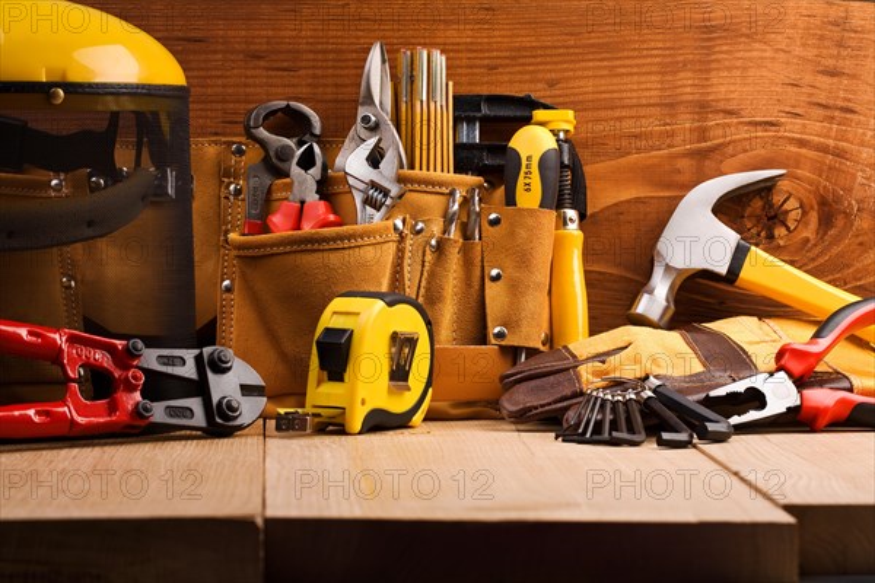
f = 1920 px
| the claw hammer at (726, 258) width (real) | 5.3 inches. |
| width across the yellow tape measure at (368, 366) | 3.1 inches. |
